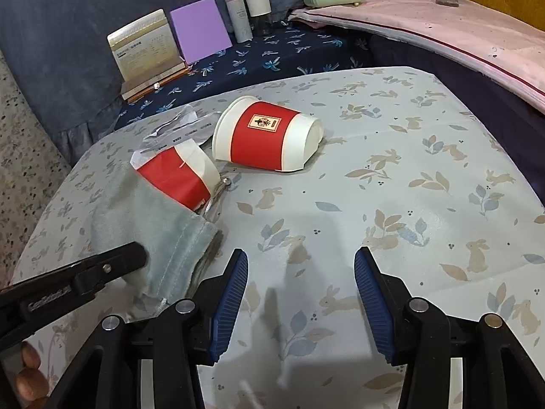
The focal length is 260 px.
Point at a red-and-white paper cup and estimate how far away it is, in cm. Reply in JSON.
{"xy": [255, 133], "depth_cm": 21.6}
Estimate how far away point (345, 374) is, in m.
0.112
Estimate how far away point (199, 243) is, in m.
0.156
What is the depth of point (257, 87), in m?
0.378
